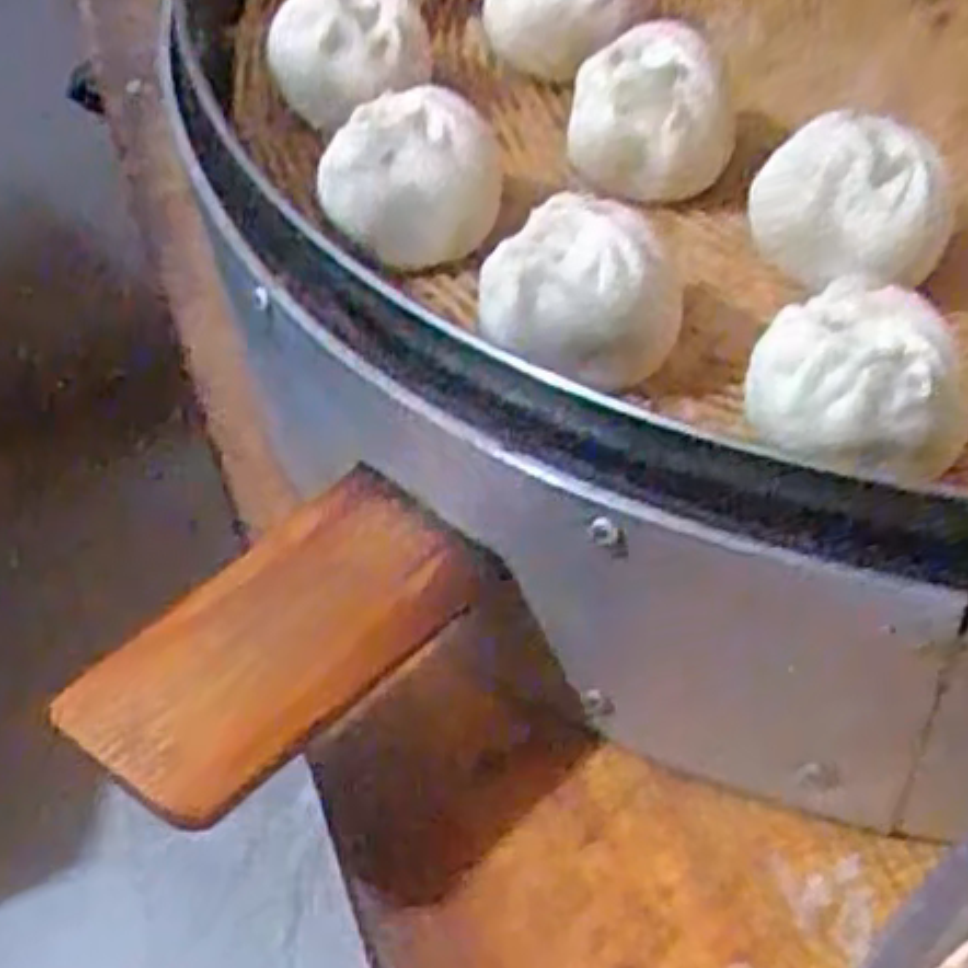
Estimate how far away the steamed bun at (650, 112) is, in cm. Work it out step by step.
Edges: (650, 21), (650, 206)
True size ≈ 4.4 cm
Size in pixels = 206 − 21 = 185 px
Focal length ≈ 1370 px
Depth = focal length × true size ÷ size in pixels = 1370 × 4.4 ÷ 185 = 32.6 cm
